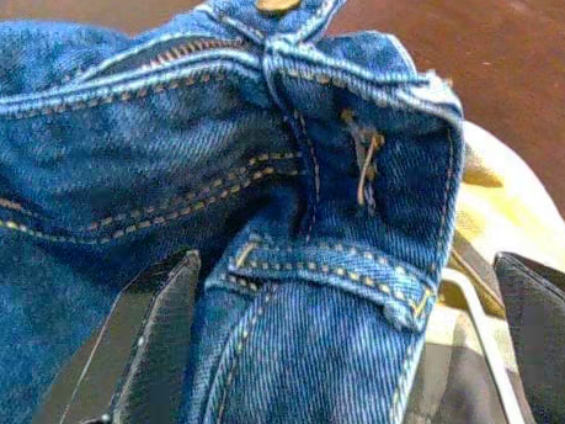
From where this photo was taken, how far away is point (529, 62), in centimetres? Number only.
29.2
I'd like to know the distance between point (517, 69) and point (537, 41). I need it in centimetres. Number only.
3.3
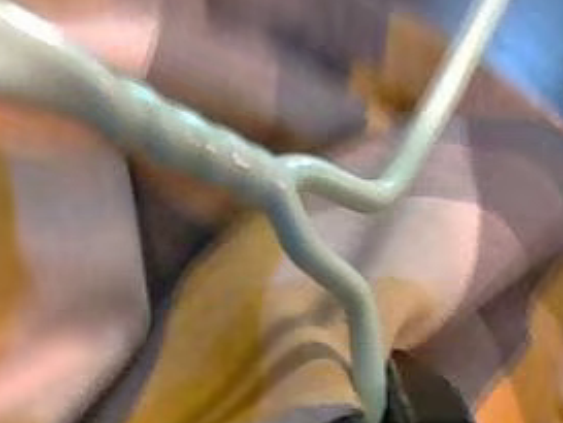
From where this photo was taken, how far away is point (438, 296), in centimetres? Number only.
12.3
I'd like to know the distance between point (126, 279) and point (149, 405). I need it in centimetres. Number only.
2.5
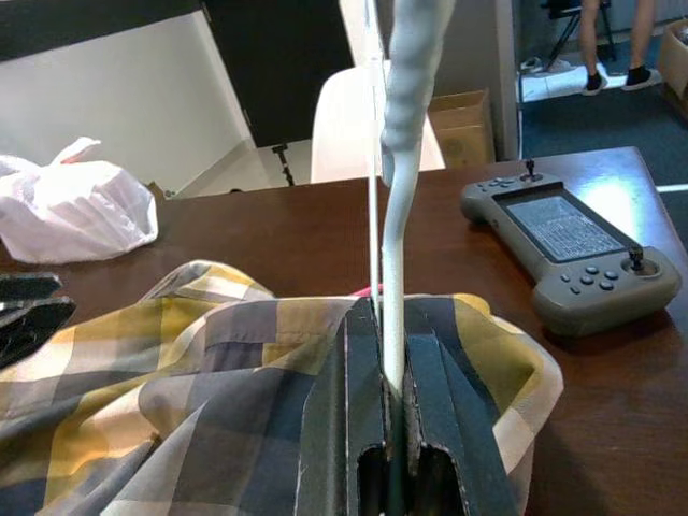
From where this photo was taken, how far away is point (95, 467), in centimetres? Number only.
24.5
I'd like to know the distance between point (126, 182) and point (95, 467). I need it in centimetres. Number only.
48.5
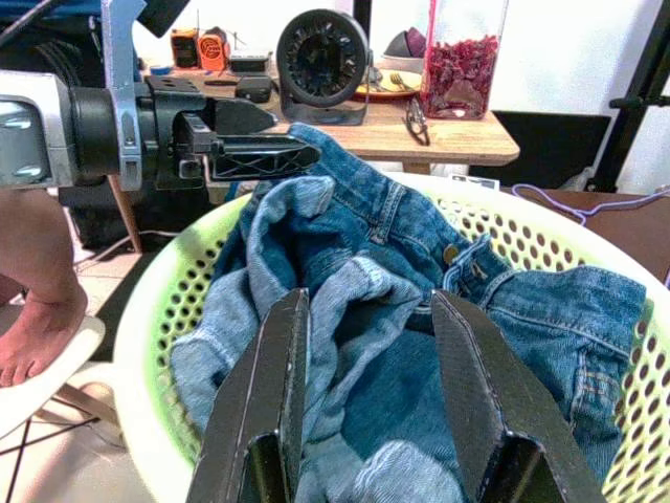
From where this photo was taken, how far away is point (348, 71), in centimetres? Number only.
72.7
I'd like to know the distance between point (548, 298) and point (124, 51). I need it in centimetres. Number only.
27.7
